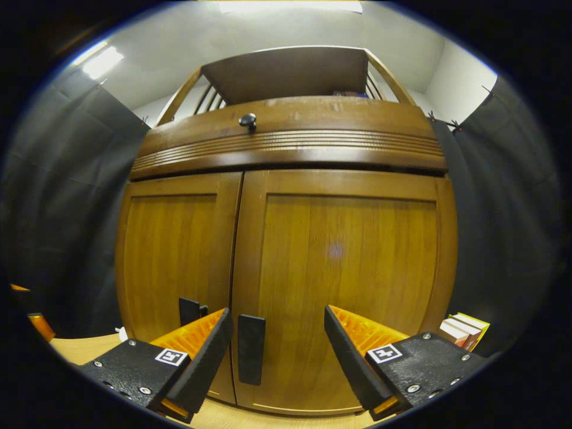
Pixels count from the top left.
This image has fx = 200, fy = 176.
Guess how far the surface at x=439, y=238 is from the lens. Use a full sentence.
The distance from the camera to the surface at x=439, y=238 is 16.9 cm.
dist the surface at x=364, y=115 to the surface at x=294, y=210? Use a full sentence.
The estimated distance from the surface at x=294, y=210 to the surface at x=364, y=115 is 19.4 cm.
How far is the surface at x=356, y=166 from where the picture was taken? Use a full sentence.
The distance from the camera to the surface at x=356, y=166 is 21.9 cm.
